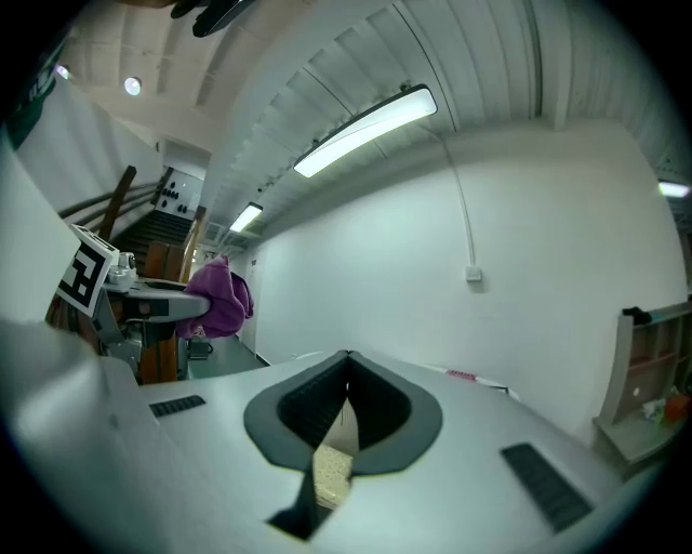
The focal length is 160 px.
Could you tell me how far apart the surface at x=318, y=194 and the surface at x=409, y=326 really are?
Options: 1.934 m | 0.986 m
1.934 m
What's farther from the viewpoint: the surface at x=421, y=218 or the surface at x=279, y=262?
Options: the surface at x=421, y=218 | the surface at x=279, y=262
the surface at x=279, y=262
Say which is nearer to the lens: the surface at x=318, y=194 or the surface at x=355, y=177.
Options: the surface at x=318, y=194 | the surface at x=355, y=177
the surface at x=355, y=177
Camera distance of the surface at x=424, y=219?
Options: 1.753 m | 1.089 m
1.089 m
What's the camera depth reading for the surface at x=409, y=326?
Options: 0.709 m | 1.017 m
1.017 m
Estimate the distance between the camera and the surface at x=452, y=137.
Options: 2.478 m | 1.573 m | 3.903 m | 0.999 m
0.999 m
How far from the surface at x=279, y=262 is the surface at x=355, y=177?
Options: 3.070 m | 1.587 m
1.587 m
